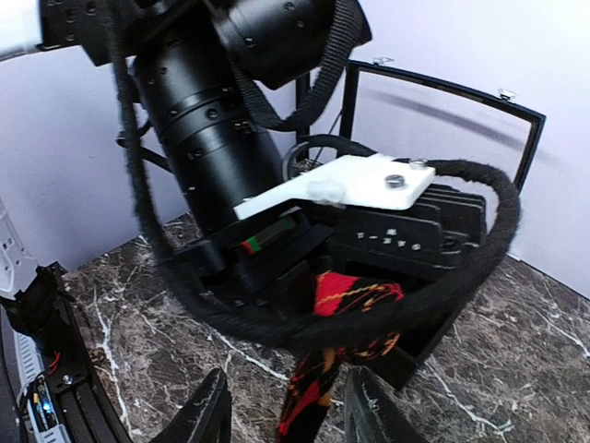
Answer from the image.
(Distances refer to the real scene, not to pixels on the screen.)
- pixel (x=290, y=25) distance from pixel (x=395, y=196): 8.8 cm.
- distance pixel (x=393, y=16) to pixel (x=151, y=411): 82.8 cm.
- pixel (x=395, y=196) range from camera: 9.3 cm.
